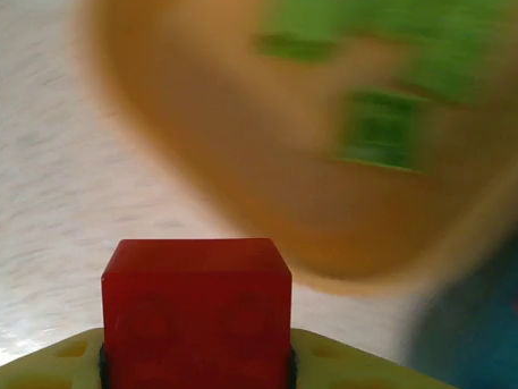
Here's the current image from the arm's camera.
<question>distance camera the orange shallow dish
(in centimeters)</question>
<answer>roughly 20.8 centimeters</answer>
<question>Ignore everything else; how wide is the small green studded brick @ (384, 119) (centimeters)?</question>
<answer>roughly 3.2 centimeters</answer>
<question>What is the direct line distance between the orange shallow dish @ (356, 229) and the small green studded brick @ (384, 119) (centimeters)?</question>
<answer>roughly 5.3 centimeters</answer>
